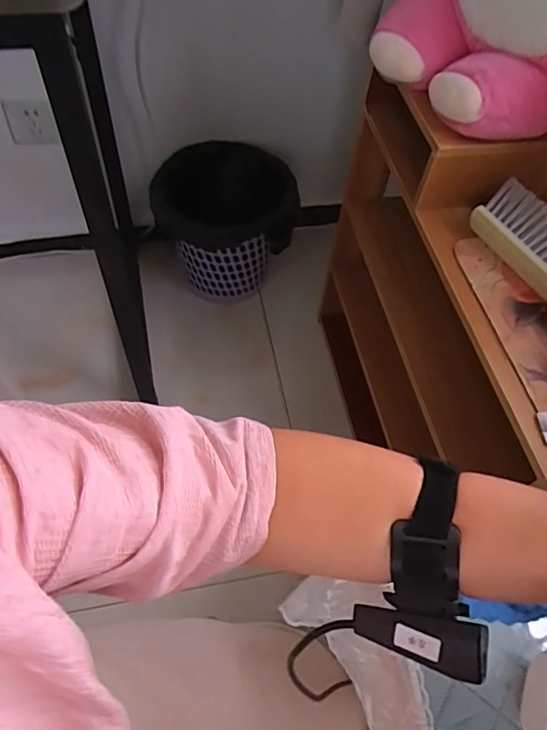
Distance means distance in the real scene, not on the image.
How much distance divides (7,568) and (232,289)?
99.0 cm

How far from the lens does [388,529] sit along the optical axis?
0.281 metres

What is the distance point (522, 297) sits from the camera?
57.3 cm

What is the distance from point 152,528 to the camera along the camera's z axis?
0.243m

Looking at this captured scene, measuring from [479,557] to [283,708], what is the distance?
367mm

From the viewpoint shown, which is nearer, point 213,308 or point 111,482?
point 111,482

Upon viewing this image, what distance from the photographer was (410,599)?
0.289m

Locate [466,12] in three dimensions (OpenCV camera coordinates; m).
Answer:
(0.214, -0.389, 0.575)

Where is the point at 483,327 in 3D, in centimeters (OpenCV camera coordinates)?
(22.0, -3.9, 54.5)

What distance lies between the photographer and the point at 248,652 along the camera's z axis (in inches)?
22.05

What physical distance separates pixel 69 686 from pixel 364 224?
33.55 inches

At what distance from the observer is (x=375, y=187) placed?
0.896m

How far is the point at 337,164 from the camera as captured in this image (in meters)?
1.225

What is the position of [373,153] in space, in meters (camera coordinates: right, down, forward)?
(0.162, -0.341, 0.839)

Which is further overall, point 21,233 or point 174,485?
point 21,233

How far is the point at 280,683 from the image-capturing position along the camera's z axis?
537mm

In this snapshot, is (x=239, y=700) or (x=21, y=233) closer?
(x=239, y=700)

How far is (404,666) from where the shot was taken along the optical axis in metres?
0.414

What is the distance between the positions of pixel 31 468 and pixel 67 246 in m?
1.119

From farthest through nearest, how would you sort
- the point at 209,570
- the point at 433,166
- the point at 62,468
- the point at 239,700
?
the point at 433,166, the point at 239,700, the point at 209,570, the point at 62,468

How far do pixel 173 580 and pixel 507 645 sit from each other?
30.8cm

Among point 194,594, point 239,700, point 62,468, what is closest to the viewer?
point 62,468

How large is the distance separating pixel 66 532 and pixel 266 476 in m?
0.112
